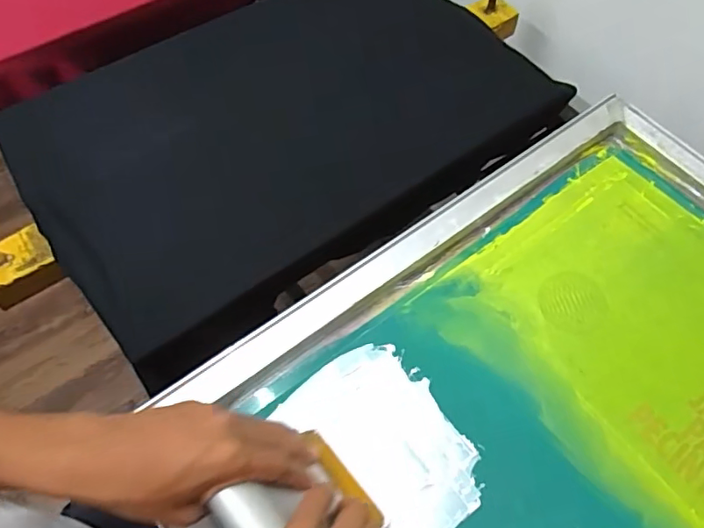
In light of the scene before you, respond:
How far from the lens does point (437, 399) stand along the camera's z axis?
497mm

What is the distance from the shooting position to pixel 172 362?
1.787ft

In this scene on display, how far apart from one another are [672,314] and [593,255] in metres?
0.098

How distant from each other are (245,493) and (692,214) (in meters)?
0.560

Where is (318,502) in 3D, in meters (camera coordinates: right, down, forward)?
(-0.021, 0.159, 0.366)

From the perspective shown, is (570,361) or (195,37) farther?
(195,37)

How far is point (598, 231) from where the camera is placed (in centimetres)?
58.3

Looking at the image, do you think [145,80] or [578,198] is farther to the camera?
[145,80]

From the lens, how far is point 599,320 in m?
0.528

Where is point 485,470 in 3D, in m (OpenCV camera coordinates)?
(0.118, 0.180, 0.465)

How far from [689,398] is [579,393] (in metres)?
0.105

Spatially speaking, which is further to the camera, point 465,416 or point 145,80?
point 145,80

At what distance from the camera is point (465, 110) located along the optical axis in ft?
2.147

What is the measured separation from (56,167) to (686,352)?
0.726 meters

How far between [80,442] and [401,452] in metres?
0.252

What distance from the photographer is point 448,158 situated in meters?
0.648

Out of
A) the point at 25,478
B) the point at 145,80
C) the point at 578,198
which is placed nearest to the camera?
the point at 25,478

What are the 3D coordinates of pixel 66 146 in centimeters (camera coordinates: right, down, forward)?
(-34.7, -14.5, 69.7)

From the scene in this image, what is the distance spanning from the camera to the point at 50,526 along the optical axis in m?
0.363

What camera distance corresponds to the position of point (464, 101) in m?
0.658

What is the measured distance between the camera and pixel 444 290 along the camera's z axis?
55.1cm

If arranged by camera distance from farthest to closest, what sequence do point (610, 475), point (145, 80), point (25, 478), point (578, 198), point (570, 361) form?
point (145, 80)
point (578, 198)
point (570, 361)
point (610, 475)
point (25, 478)

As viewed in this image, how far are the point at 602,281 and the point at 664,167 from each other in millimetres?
186
